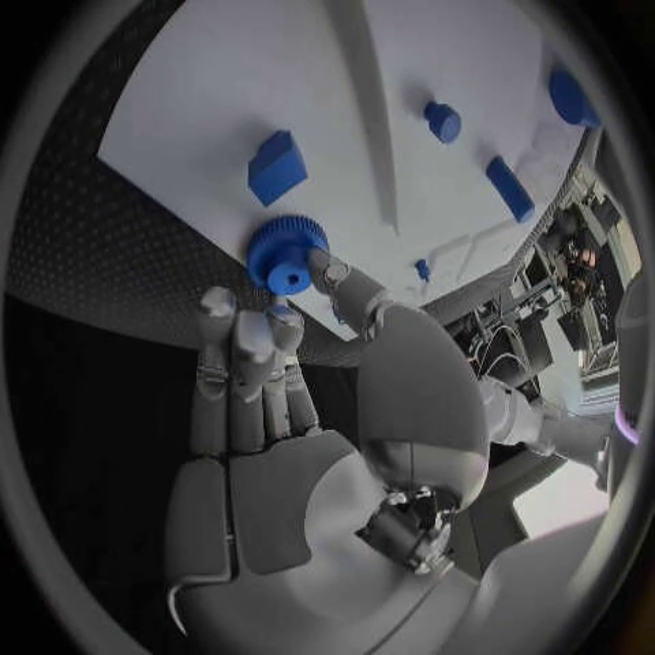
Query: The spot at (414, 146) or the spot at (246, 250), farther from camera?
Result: the spot at (246, 250)
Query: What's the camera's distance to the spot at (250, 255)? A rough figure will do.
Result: 11 cm
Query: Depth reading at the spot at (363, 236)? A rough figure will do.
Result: 14 cm
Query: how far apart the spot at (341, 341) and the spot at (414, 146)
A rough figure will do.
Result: 33 cm
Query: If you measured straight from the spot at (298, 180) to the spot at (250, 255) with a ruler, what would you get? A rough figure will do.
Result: 6 cm
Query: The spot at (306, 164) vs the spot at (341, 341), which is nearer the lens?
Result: the spot at (306, 164)
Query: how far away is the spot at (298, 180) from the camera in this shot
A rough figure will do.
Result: 6 cm
